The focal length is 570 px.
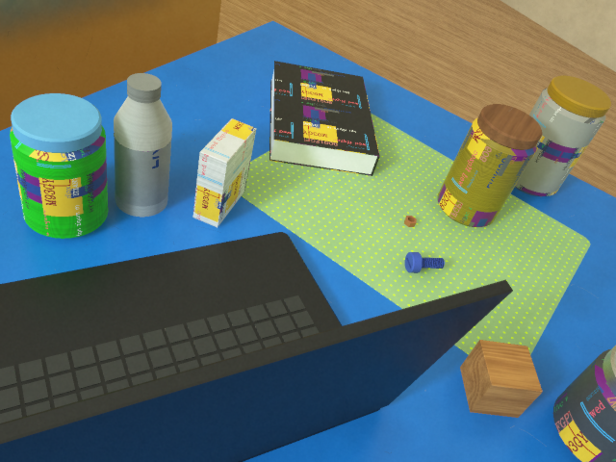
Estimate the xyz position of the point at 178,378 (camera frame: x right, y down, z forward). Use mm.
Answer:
(-57, 65, 253)

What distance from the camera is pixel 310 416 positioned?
0.401 meters

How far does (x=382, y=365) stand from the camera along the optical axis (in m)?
0.364

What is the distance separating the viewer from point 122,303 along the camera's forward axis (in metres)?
0.502

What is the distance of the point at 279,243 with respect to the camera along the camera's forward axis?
597 millimetres

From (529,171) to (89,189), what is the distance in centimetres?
54.9

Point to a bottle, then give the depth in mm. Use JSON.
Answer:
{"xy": [141, 148], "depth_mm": 538}

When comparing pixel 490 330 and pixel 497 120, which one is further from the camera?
pixel 497 120

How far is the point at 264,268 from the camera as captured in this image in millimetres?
568

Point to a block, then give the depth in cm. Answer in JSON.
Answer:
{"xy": [500, 378], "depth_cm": 48.8}

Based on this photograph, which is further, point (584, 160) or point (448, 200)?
point (584, 160)

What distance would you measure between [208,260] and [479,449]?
0.299m

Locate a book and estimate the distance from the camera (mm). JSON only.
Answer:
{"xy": [320, 120], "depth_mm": 744}

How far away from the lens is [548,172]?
75.1 cm

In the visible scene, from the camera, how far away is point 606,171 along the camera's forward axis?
87.52 inches

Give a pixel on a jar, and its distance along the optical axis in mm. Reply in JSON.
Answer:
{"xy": [562, 132], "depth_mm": 711}

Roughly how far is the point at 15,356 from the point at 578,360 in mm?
526

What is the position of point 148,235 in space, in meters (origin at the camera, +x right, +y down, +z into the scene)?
(-0.162, 0.004, 0.582)

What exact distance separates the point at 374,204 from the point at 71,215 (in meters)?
0.344

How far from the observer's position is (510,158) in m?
0.626

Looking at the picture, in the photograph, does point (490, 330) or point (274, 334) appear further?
point (490, 330)
